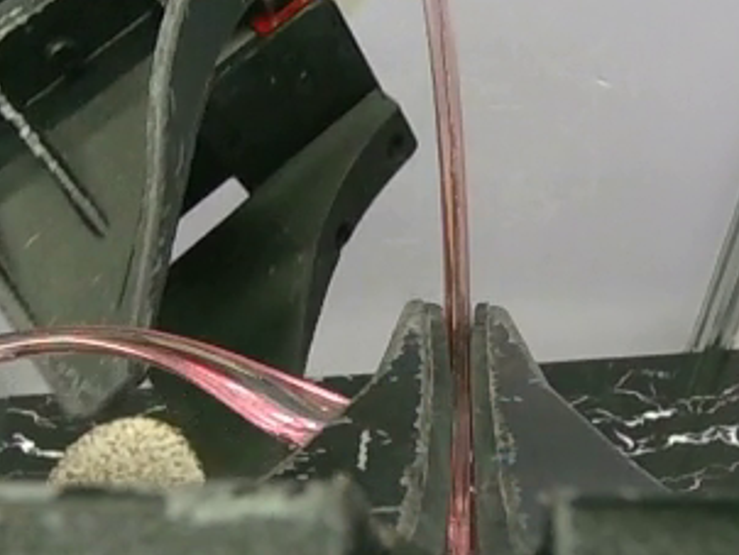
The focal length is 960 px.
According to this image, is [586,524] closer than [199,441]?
Yes

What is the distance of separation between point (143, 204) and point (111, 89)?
0.117 ft

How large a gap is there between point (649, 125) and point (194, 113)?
710mm

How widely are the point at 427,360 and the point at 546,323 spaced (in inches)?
33.80

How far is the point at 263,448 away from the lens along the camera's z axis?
21.8cm

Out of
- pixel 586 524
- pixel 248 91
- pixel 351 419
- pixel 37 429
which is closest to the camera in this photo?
pixel 586 524

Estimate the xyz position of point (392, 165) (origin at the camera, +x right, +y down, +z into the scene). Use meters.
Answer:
(0.007, -0.034, 0.286)

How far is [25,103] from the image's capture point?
21.9 cm

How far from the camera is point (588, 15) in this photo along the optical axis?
773 mm

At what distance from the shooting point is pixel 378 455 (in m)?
0.090

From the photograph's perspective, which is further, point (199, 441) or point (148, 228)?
point (199, 441)

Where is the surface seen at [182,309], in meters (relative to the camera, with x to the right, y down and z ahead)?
(-0.048, 0.008, 0.256)

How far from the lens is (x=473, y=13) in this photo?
0.757 meters

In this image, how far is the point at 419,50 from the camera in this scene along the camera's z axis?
2.506 ft

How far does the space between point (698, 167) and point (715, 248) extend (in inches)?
4.07

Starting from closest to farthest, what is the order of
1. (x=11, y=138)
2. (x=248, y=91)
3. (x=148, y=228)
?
(x=148, y=228)
(x=11, y=138)
(x=248, y=91)

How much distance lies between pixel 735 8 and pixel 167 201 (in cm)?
72.7

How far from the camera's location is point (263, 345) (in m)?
0.242

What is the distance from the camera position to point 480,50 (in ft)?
2.546

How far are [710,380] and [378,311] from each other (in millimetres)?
335

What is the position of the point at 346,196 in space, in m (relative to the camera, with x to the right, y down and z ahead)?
(-0.006, -0.023, 0.268)

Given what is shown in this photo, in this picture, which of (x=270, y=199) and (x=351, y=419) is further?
(x=270, y=199)

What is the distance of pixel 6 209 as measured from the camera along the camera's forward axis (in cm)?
20.6
